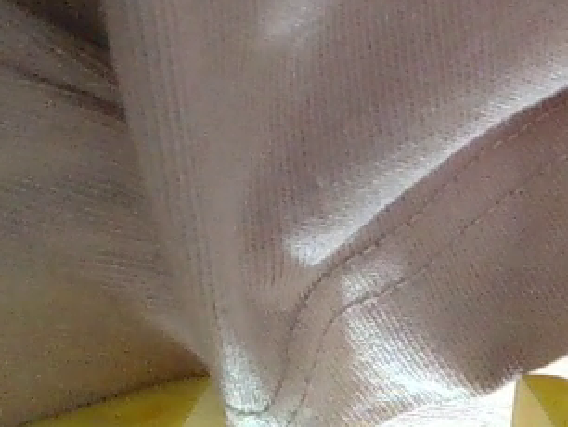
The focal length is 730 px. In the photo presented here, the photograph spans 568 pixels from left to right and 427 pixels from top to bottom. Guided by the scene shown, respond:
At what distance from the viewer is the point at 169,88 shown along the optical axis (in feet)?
0.20

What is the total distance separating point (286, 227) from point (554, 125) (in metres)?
0.04

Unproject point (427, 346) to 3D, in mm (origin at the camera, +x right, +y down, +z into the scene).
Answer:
(17, 16, 87)

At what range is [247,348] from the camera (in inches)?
3.24

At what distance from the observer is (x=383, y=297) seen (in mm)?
86

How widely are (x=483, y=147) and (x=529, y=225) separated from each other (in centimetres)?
1.1

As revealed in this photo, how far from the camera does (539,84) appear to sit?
7.6cm

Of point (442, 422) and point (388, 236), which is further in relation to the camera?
point (442, 422)

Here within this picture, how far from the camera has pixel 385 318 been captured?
0.282 feet

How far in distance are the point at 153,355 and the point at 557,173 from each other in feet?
0.17

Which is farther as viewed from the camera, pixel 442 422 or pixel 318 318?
pixel 442 422

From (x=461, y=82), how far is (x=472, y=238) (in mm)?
24

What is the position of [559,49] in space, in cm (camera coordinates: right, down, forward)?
(2.9, -1.7, 7.4)

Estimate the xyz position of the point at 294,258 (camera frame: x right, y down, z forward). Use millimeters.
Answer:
(1, 5, 78)

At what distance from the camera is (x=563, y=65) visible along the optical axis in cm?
7.6

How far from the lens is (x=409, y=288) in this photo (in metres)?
0.09

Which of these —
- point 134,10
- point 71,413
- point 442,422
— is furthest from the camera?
point 442,422

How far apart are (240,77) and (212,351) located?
3.2 centimetres

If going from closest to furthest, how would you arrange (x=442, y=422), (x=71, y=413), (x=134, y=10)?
(x=134, y=10), (x=71, y=413), (x=442, y=422)

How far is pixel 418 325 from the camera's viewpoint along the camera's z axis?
8.6cm

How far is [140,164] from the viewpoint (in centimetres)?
6.5

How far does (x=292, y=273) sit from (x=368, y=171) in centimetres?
1.5
